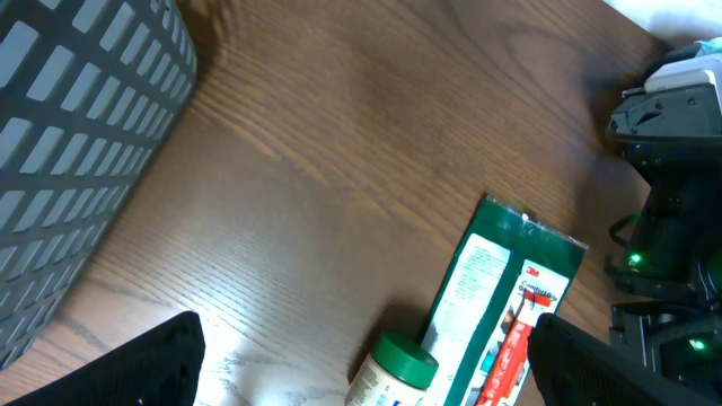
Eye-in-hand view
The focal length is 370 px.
> Lateral offset direction of the green packet relative to the TCP: left or right?
right
> Lateral offset direction of the grey slotted basket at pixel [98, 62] relative to the TCP: left or right?
left
> how far in front of the tool tip is the grey slotted basket, along the approach
Give it in millimetres.
130 mm
> Still short of the green packet after the jaws advance 400 mm straight ahead? Yes or no?
no
> How far above or below the gripper's pointing line is the grey slotted basket in the wrist camera image? Give it in millimetres.
up: 55 mm
